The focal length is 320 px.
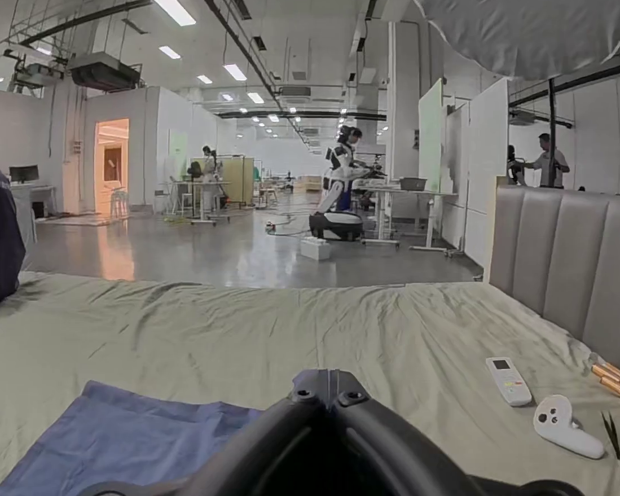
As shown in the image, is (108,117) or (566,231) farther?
(108,117)

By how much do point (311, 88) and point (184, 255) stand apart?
5.768 m

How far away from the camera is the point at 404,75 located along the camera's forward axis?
17.579 feet

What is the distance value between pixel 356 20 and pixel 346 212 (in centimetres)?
474.6

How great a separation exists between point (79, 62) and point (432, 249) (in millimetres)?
7508

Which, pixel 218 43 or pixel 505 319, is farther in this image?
pixel 218 43

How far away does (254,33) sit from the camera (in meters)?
6.478

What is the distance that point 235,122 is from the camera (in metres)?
7.221

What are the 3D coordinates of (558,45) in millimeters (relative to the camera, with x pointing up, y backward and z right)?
(689, -715, 837)

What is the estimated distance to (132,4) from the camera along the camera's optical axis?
3.548m

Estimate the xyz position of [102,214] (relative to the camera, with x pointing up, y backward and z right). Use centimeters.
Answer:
(70.4, -623.2, -467.0)

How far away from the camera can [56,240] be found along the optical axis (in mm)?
4073

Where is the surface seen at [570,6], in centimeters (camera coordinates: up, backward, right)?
(77.0, -58.3, 81.5)

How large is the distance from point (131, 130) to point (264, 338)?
753.0 centimetres

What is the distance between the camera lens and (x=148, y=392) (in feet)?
1.541

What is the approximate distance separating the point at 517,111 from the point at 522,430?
1002.0 cm

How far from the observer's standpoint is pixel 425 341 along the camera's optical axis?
658mm

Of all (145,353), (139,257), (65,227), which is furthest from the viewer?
(65,227)

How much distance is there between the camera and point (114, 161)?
6657mm

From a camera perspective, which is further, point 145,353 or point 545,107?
point 545,107

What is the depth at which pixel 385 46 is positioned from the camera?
19.624 feet

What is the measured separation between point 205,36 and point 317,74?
2940mm

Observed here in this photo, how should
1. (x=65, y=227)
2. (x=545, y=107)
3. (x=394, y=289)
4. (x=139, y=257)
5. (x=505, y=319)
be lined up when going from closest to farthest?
(x=505, y=319) → (x=394, y=289) → (x=139, y=257) → (x=65, y=227) → (x=545, y=107)
